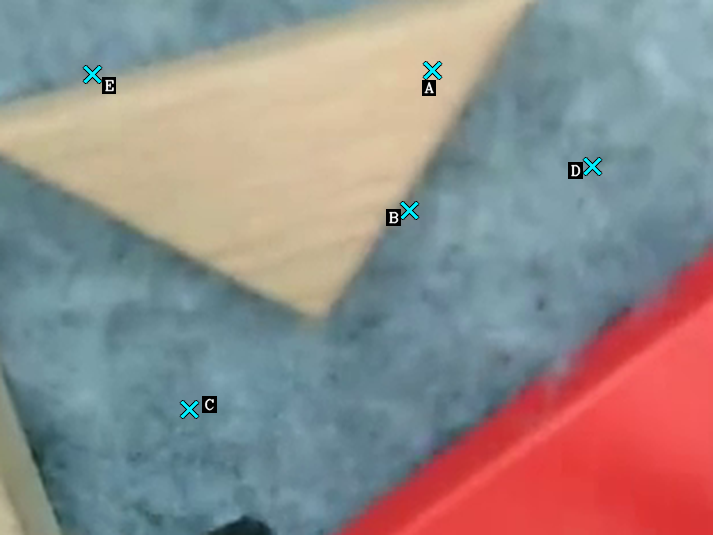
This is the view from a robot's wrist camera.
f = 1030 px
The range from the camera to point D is nine centimetres.
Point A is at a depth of eight centimetres.
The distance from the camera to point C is ten centimetres.
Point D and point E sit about five centimetres from each other.
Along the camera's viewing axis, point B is ten centimetres out.
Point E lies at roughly nine centimetres from the camera.
